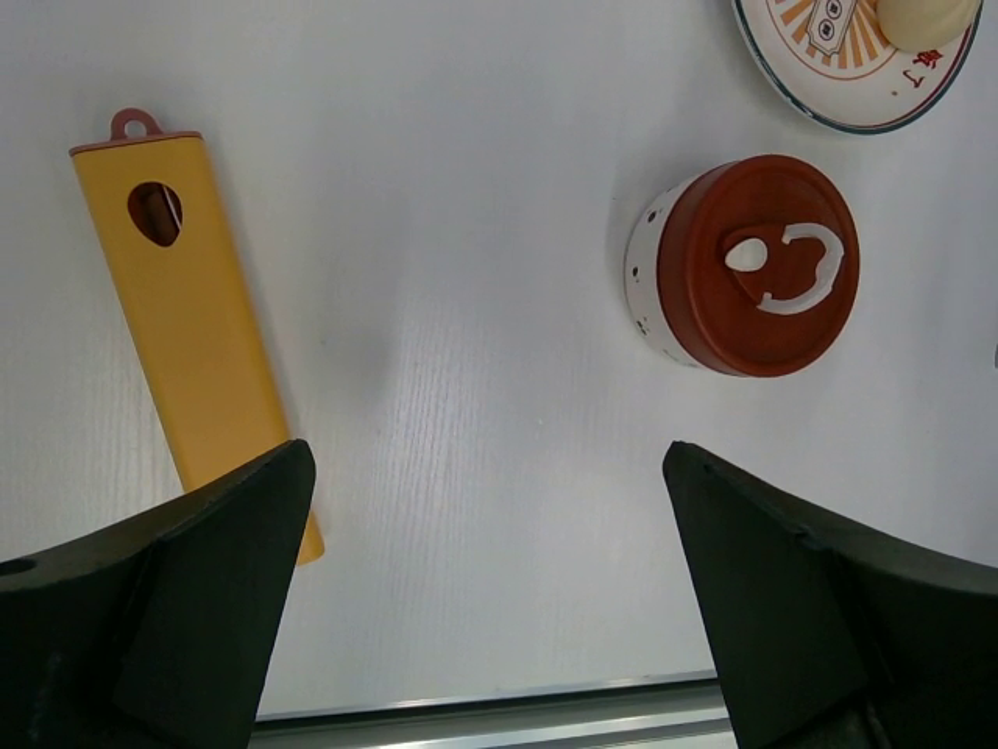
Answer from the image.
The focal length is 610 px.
Query: In this wrist-cam shot, is the patterned plate seen at (822, 50) on the left or the right side of the fingers?
Result: Right.
Query: How big is the sideways gap from the hand to the lid seen at (760, 245), and which way? Say it as you would aloud.
Result: Thirteen centimetres right.
Query: How far ahead along the tool axis is the lid seen at (760, 245) from the TCP? Say it as you would aloud.
Result: Seventeen centimetres.
